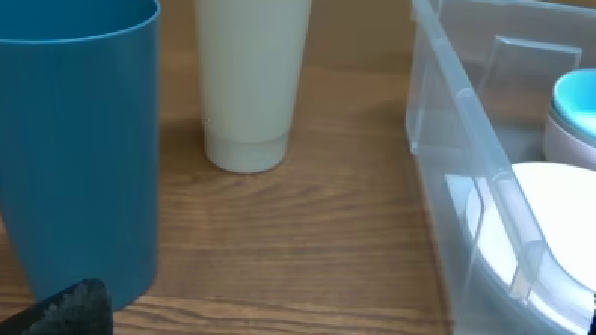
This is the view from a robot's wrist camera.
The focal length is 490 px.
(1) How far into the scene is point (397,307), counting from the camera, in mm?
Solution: About 305 millimetres from the camera.
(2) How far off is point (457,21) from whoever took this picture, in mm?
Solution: 453 millimetres or so.
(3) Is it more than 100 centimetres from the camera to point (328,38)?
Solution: no
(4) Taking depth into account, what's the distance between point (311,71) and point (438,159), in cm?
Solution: approx 28.0 centimetres
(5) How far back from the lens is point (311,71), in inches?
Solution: The camera is 23.2 inches from point (311,71).
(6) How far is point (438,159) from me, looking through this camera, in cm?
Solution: Looks like 34.6 centimetres.
